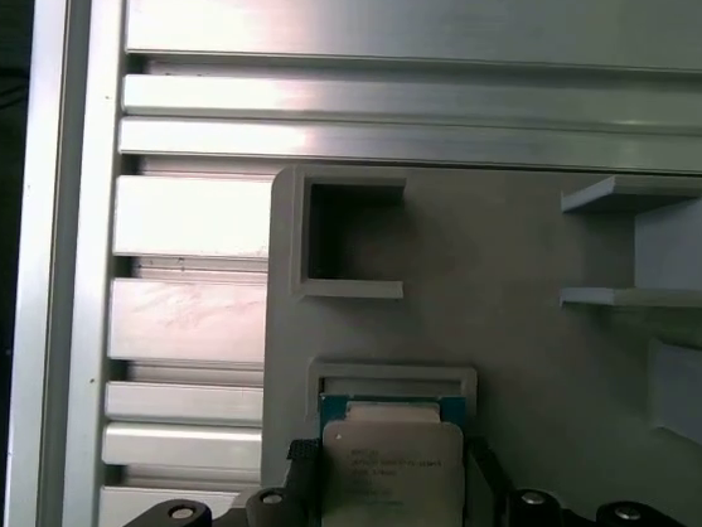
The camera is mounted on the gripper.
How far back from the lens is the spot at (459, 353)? It's 182 mm away.
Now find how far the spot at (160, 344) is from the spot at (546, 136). About 169 mm apart.
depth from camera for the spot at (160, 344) Close to 194 mm.
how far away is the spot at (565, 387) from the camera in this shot It's about 180 mm away.
